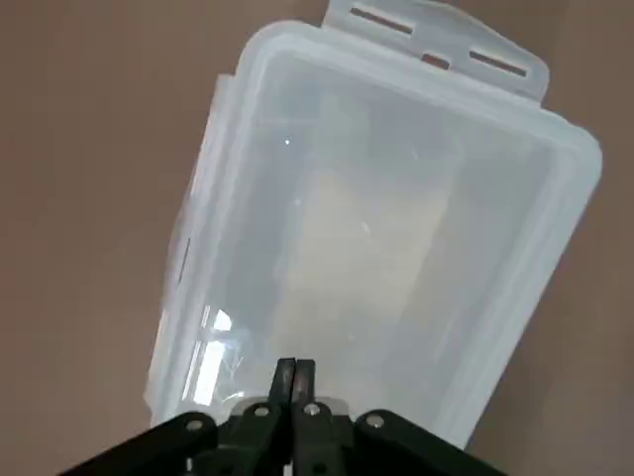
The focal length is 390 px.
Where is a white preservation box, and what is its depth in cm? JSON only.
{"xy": [383, 207], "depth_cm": 27.6}
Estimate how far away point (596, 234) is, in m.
0.282
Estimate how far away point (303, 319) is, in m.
0.298
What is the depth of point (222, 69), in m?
0.258
